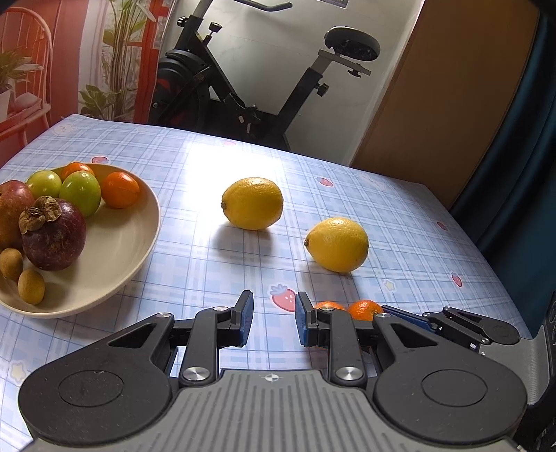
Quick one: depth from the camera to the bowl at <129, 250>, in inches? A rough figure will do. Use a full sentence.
From where the picture was taken, the bowl at <129, 250> is about 8 inches away.
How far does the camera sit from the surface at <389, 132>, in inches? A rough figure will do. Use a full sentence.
Measured from the camera, the surface at <389, 132> is 22 inches away.
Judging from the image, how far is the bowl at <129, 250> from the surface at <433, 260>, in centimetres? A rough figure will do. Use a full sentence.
The straight-line distance between the bowl at <129, 250> and the surface at <433, 260> is 40 centimetres.
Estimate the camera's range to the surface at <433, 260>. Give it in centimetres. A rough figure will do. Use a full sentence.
Seen from the camera, the surface at <433, 260> lies at a depth of 34 centimetres.
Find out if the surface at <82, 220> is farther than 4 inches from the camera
yes
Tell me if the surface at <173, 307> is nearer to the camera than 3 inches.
no
